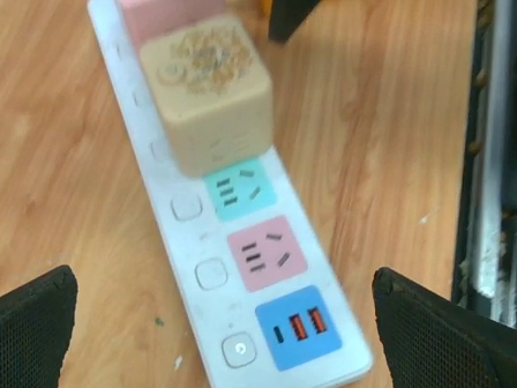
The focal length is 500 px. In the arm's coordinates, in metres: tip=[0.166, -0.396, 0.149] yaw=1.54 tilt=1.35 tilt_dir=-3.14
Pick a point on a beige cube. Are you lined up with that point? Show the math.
Beige cube: pixel (207, 74)
Spot straight below the gripper: (249, 349)
Offset right in the picture ≈ -0.016 m
Offset up in the picture ≈ 0.118 m
Picture right, in the arm's axes = (cos(yaw), sin(yaw)) = (cos(1.54), sin(1.54)) = (0.031, 1.000)
Picture up, in the arm's axes = (-sin(yaw), cos(yaw)) = (-1.000, 0.031)
Move = offset right * picture right + offset up * picture up = -0.016 * (0.031, 1.000) + 0.118 * (-1.000, 0.031) = (-0.118, -0.012) m
Goal = tip + move = (0.166, -0.396) + (-0.118, -0.012) = (0.048, -0.408) m
Distance to move = sqrt((-0.118)^2 + (-0.012)^2) = 0.119 m
Lined up (within 0.02 m)? 0.119 >= 0.02, so no
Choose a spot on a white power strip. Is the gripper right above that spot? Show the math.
White power strip: pixel (282, 343)
Spot straight below the gripper: (249, 349)
Offset right in the picture ≈ 0.016 m
Offset up in the picture ≈ 0.002 m
Picture right, in the arm's axes = (cos(yaw), sin(yaw)) = (cos(1.54), sin(1.54)) = (0.031, 1.000)
Picture up, in the arm's axes = (-sin(yaw), cos(yaw)) = (-1.000, 0.031)
Move = offset right * picture right + offset up * picture up = 0.016 * (0.031, 1.000) + 0.002 * (-1.000, 0.031) = (-0.002, 0.016) m
Goal = tip + move = (0.166, -0.396) + (-0.002, 0.016) = (0.164, -0.380) m
Distance to move = sqrt((-0.002)^2 + 0.016^2) = 0.016 m
Lined up (within 0.02 m)? 0.016 < 0.02, so yes
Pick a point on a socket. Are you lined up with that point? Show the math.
Socket: pixel (264, 247)
Spot straight below the gripper: (249, 349)
Offset right in the picture ≈ 0.008 m
Offset up in the picture ≈ 0.052 m
Picture right, in the arm's axes = (cos(yaw), sin(yaw)) = (cos(1.54), sin(1.54)) = (0.031, 1.000)
Picture up, in the arm's axes = (-sin(yaw), cos(yaw)) = (-1.000, 0.031)
Move = offset right * picture right + offset up * picture up = 0.008 * (0.031, 1.000) + 0.052 * (-1.000, 0.031) = (-0.052, 0.010) m
Goal = tip + move = (0.166, -0.396) + (-0.052, 0.010) = (0.114, -0.386) m
Distance to move = sqrt((-0.052)^2 + 0.010^2) = 0.053 m
Lined up (within 0.02 m)? 0.053 >= 0.02, so no
